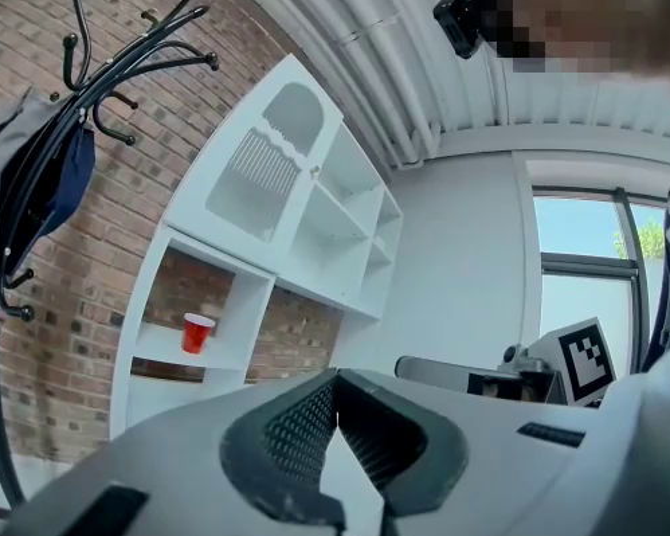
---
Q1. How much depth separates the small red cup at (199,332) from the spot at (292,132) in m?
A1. 0.136m.

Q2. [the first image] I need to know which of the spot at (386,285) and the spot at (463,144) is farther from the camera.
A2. The spot at (463,144).

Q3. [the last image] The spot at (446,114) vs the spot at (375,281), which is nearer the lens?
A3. The spot at (375,281).

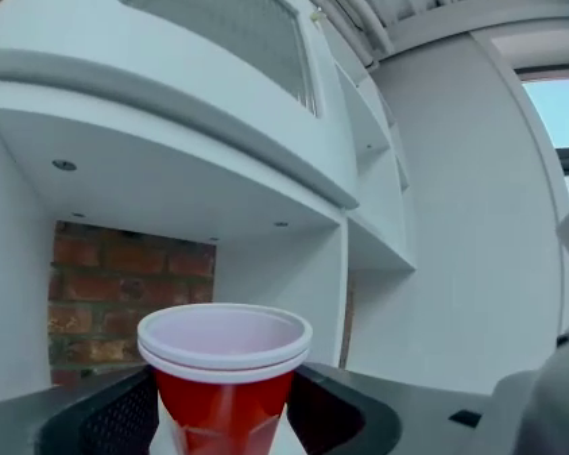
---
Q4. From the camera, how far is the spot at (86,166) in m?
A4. 0.084m.

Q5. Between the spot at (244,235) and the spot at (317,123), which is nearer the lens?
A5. The spot at (317,123).

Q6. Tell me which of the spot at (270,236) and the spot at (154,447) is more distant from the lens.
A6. The spot at (270,236).

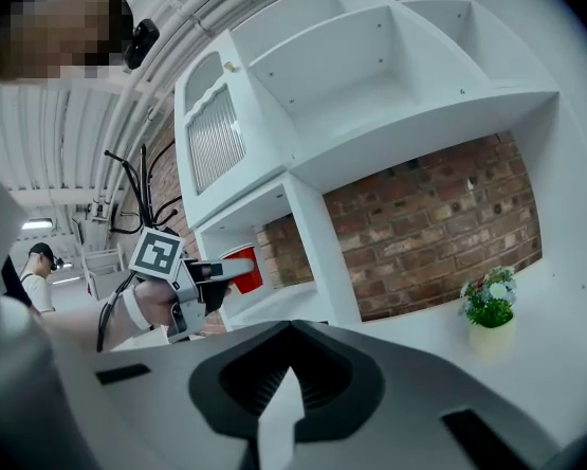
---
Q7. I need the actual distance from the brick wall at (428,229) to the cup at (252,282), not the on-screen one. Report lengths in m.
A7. 0.532m.

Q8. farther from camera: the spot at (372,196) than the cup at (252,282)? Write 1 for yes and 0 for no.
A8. 1

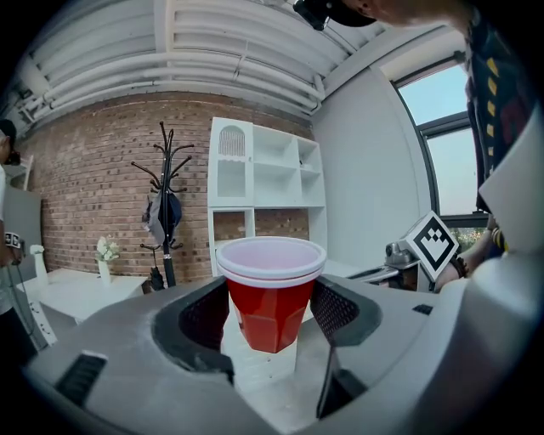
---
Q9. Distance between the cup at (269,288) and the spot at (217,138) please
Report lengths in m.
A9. 0.963m.

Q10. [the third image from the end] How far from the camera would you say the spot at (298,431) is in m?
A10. 0.062m.

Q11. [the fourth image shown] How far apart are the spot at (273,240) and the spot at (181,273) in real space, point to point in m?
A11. 1.192m.

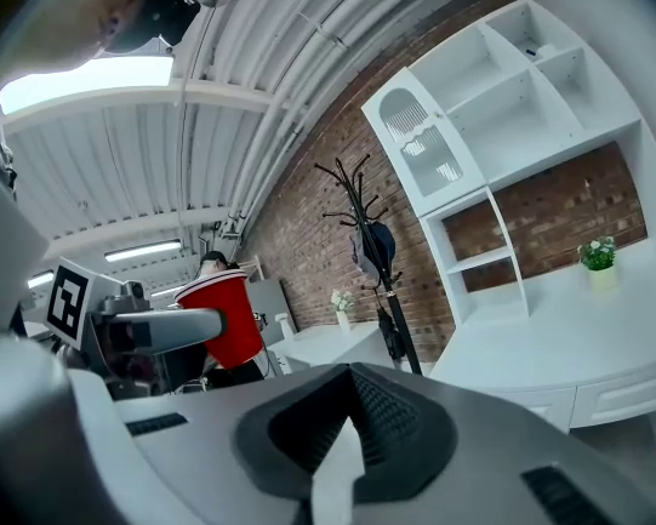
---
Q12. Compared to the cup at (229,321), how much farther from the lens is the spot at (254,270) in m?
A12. 3.072m.

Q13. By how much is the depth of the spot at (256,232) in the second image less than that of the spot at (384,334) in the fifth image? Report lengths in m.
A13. 0.612m.

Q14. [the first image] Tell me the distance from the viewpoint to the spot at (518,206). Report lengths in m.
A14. 1.060m.

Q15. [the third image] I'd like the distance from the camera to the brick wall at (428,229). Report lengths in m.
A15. 0.416m.

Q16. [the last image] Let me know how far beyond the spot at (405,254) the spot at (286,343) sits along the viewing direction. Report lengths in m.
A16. 0.612m.

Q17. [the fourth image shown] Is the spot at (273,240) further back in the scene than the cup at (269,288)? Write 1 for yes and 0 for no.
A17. 1

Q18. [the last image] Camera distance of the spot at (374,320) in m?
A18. 1.404m.

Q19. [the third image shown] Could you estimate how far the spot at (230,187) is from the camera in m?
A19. 0.296m.

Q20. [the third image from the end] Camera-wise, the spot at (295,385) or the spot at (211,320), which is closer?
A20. The spot at (295,385).

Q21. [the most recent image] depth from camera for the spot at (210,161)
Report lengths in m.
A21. 1.871m.

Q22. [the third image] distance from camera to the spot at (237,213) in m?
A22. 0.333m.

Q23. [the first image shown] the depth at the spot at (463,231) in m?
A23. 1.232m.

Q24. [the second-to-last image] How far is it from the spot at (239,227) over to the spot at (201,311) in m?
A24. 1.105m.

